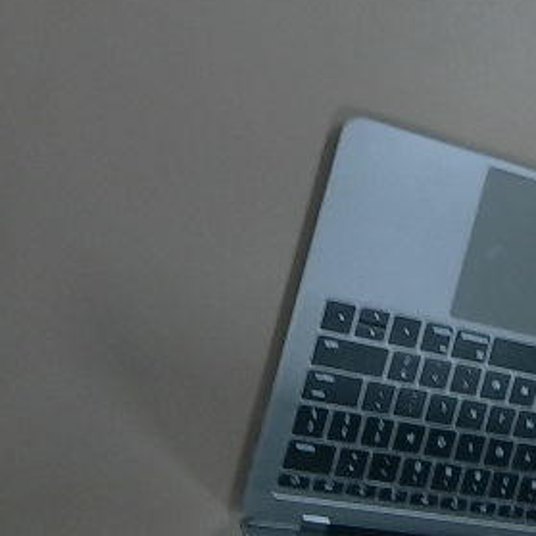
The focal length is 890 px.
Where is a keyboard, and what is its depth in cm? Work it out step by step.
Location: (419, 415)
Edges: (484, 518), (521, 343)
Apparent size = √((521 − 484)² + (518 − 343)²) = 179 px
Actual size ≈ 10.1 cm
Depth = focal length × actual size ÷ apparent size = 890 × 10.1 ÷ 179 = 50.2 cm
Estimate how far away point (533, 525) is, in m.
0.520
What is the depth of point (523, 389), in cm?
50.2
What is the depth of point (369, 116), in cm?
45.8
